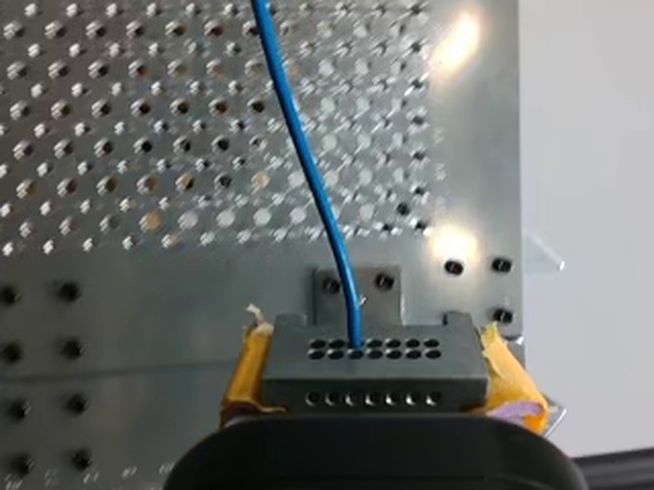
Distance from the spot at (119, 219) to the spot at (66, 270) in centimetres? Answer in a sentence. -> The segment joining the spot at (66, 270) and the spot at (119, 219) has a length of 3.9 cm.
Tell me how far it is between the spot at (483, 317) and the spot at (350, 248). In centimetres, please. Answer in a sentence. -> A string stretched from the spot at (483, 317) to the spot at (350, 248) would measure 9.0 cm.
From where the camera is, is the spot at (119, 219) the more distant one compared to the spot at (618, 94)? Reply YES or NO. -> NO.
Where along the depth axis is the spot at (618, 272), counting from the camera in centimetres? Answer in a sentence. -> In this image, the depth of the spot at (618, 272) is roughly 41.0 cm.
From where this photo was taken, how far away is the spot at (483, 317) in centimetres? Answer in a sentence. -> The spot at (483, 317) sits 36.0 cm from the camera.
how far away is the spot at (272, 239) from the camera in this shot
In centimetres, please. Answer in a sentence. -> The image puts the spot at (272, 239) at a depth of 34.6 cm.
